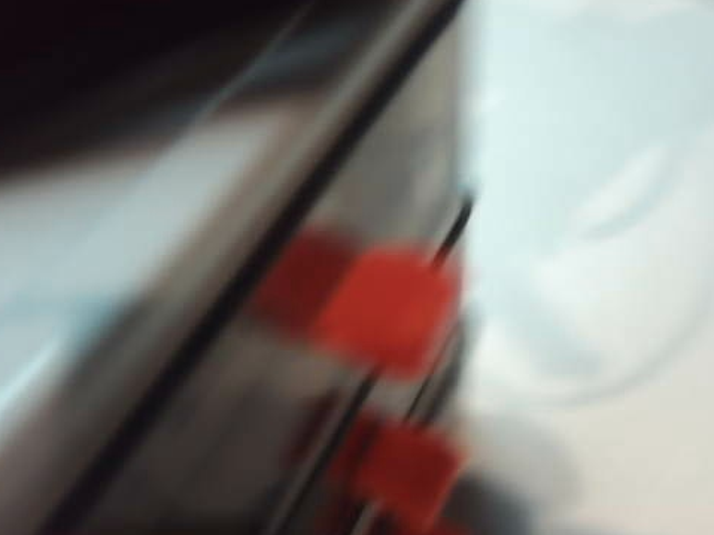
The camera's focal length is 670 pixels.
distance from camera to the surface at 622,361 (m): 0.214
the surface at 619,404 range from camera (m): 0.204
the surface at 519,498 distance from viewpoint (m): 0.188
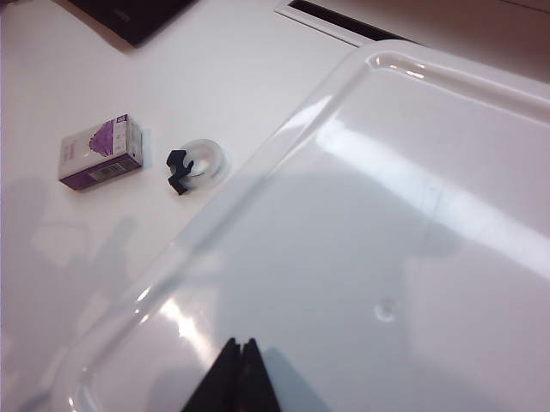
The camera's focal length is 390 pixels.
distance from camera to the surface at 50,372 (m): 0.306
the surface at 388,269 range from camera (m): 0.262
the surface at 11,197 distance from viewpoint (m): 0.430
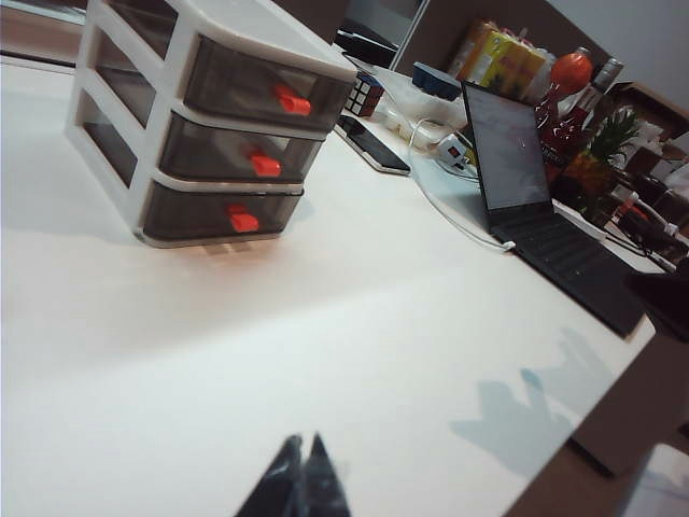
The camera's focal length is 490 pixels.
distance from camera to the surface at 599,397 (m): 0.465
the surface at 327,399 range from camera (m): 0.307
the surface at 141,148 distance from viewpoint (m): 0.328
